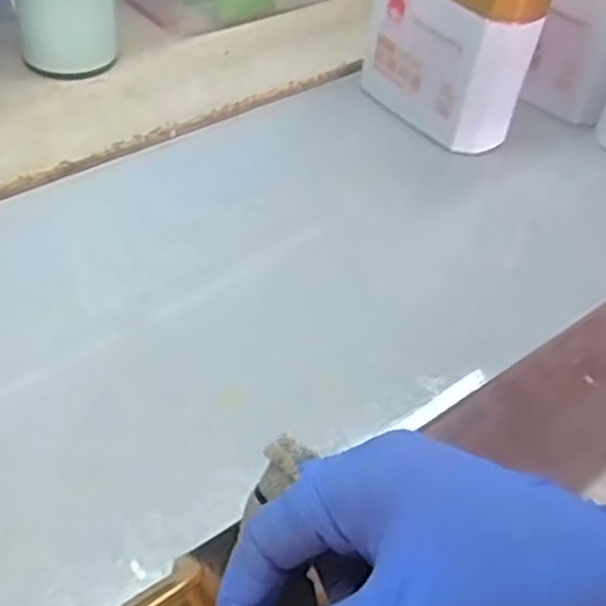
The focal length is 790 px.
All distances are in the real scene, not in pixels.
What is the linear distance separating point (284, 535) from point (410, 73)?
0.370 m

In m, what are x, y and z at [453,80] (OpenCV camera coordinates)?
(0.092, -0.136, 0.490)

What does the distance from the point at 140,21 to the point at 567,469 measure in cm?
42.6

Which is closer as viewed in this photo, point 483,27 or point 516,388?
point 483,27

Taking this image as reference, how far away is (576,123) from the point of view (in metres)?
0.549

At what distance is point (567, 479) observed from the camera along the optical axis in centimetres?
48.9

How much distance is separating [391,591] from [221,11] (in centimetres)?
49.3

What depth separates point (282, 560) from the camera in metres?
0.221

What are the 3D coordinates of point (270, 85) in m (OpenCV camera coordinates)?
(-0.022, -0.148, 0.538)

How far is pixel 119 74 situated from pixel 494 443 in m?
0.343

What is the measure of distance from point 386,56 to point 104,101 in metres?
0.187

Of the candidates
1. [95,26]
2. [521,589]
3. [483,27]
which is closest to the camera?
[521,589]

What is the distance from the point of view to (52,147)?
458 mm

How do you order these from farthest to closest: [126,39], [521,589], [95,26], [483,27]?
[126,39], [95,26], [483,27], [521,589]

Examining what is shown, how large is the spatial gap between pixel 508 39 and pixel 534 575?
35.3cm

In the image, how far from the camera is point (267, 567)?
222 millimetres

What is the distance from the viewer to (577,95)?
54.1 centimetres

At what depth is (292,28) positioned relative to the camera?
59.3 cm

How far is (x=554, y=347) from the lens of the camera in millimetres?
565

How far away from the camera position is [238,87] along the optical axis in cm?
53.3

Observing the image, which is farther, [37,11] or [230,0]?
[230,0]

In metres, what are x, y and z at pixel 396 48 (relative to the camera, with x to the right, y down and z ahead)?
(0.060, -0.165, 0.516)

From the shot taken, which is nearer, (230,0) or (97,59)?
(97,59)
